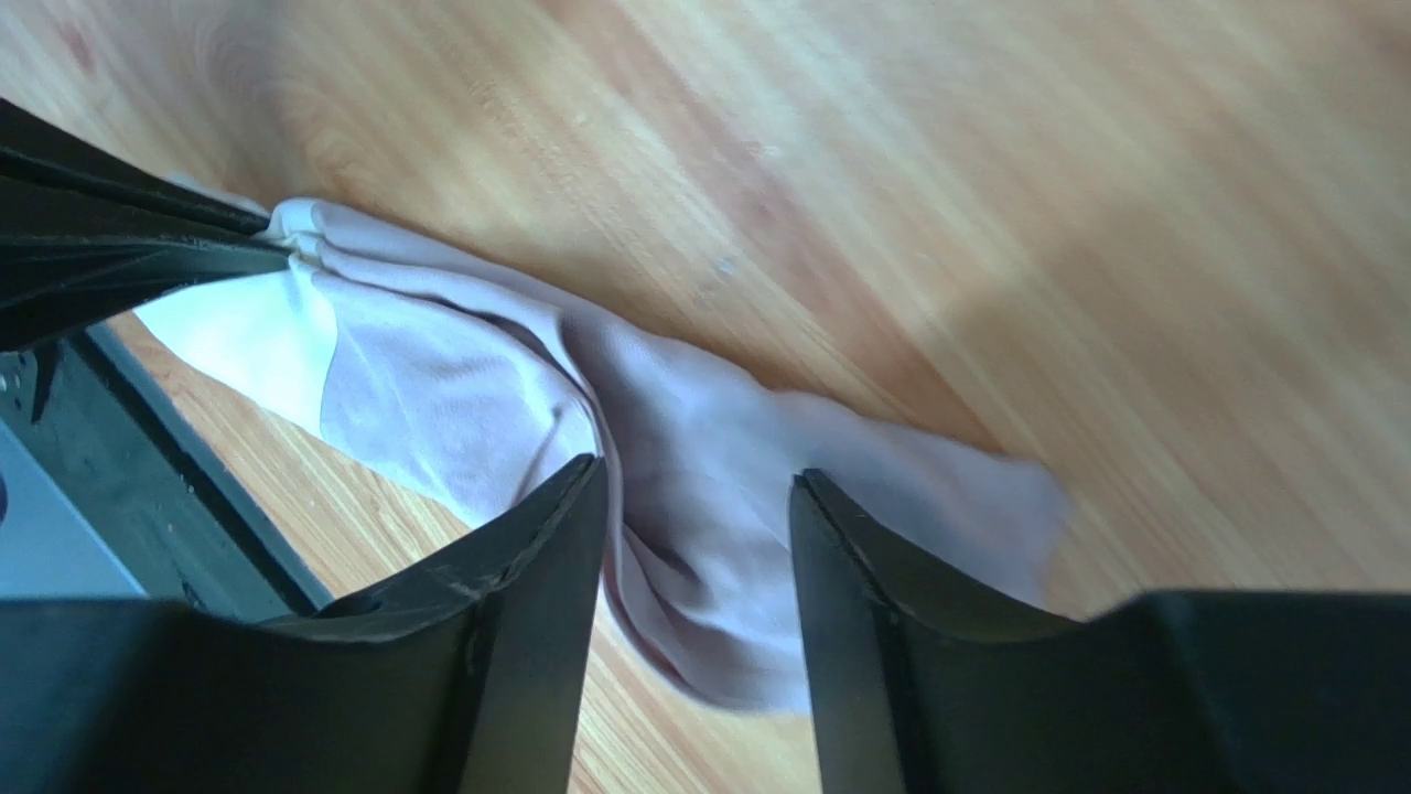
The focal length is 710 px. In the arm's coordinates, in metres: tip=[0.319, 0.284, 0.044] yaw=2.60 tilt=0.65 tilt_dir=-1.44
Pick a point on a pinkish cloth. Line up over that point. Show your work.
Pinkish cloth: pixel (438, 362)
Spot straight below the gripper: (733, 436)
Gap right in the image ≈ -0.087 m
Gap up in the image ≈ 0.007 m
Image right, in the arm's axes = (cos(yaw), sin(yaw)) = (cos(2.60), sin(2.60)) = (-0.857, 0.516)
Image up, in the arm's axes = (-sin(yaw), cos(yaw)) = (-0.516, -0.857)
Move = gap right × image right + gap up × image up = -0.087 × (-0.857, 0.516) + 0.007 × (-0.516, -0.857) = (0.071, -0.051) m
New position = tip + move = (0.319, 0.284) + (0.071, -0.051) = (0.390, 0.233) m
Distance to move = √(0.071² + (-0.051)²) = 0.087 m
Already lined up (within 0.02 m)? 0.087 ≥ 0.02, so no
